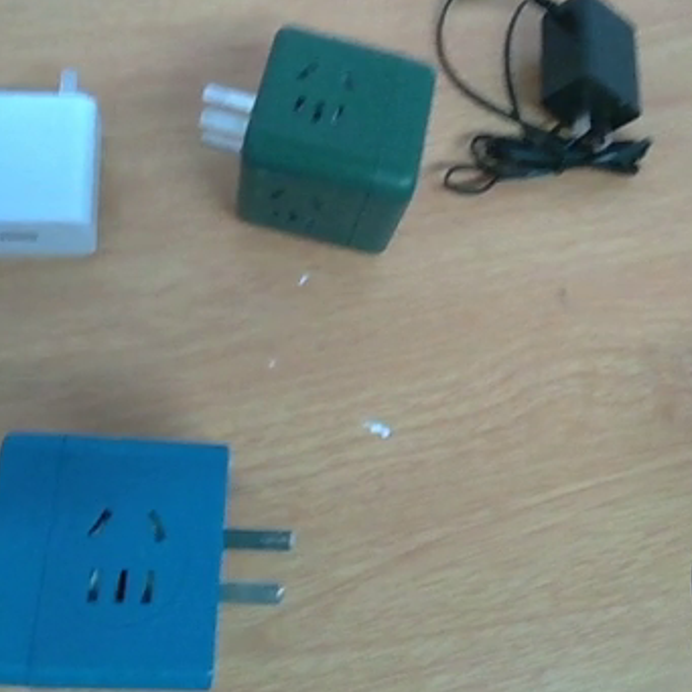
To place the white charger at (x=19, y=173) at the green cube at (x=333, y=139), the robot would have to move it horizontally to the right in the image.
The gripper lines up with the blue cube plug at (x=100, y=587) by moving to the left.
